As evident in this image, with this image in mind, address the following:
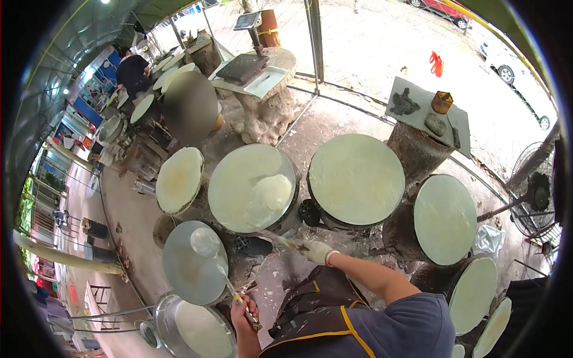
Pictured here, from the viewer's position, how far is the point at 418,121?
643 millimetres

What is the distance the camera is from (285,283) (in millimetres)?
1315

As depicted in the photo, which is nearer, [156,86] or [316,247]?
[316,247]

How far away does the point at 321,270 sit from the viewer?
70.8 cm

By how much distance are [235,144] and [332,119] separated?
109.4cm

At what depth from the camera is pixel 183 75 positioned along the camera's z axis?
1401 mm

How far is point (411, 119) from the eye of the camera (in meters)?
0.652

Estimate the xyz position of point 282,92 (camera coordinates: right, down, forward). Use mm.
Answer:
(-50, -784, 1477)

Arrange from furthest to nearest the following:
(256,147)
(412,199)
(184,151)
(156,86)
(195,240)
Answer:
(156,86) > (184,151) > (256,147) > (412,199) > (195,240)

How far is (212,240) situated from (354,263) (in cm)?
43.1

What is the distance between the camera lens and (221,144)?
1.988 m

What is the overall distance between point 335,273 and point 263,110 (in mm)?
1382

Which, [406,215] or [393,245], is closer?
[406,215]

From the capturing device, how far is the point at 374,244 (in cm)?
132.3

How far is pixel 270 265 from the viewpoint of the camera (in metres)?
1.395

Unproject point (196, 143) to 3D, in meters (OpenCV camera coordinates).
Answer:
(-1.165, -0.486, 2.099)

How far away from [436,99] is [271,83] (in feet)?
3.330

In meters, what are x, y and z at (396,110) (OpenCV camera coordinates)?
(0.475, -0.314, 0.660)

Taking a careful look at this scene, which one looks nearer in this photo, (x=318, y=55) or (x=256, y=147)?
(x=256, y=147)

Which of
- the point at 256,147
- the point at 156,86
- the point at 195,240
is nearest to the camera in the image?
the point at 195,240

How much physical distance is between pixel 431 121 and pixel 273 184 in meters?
0.777

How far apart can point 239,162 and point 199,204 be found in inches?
17.25

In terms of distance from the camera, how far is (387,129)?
1.708m
